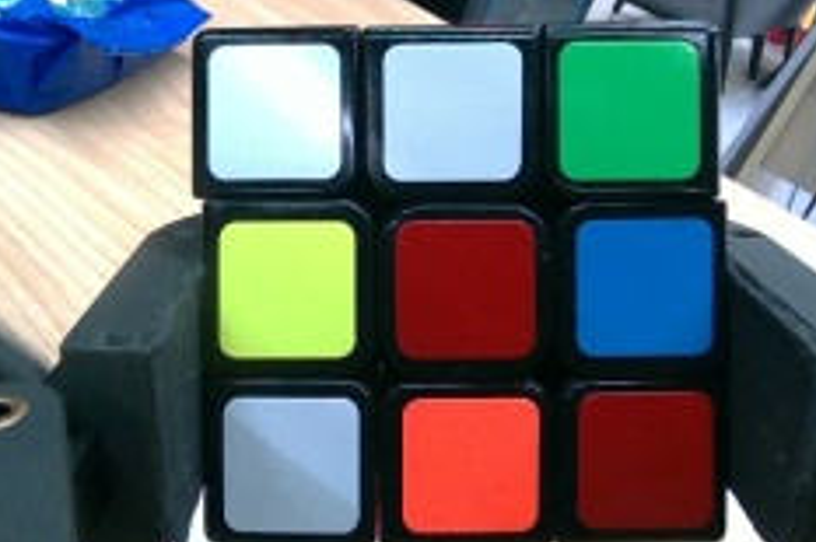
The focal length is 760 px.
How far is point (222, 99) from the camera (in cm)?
8.5
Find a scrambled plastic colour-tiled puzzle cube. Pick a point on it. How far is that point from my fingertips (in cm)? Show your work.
Where the fingertips would meet: pixel (446, 264), depth: about 11.2 cm
Scrambled plastic colour-tiled puzzle cube: pixel (457, 176), depth: about 8.3 cm
Forward = object depth - fingertip depth = 8.3 - 11.2 = -2.9 cm
Right of the fingertips: about -0.1 cm
Down from the fingertips: about -1.1 cm
Straight-line distance = sqrt(forward^2 + right^2 + down^2) = sqrt((-2.9)^2 + (-0.1)^2 + (-1.1)^2) = 3.1 cm
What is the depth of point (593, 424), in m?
0.082
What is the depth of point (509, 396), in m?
0.082
